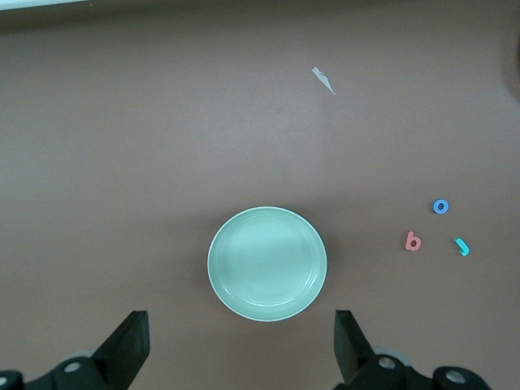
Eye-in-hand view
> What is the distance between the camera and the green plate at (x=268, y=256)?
21.3 inches
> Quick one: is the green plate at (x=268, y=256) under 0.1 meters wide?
nope
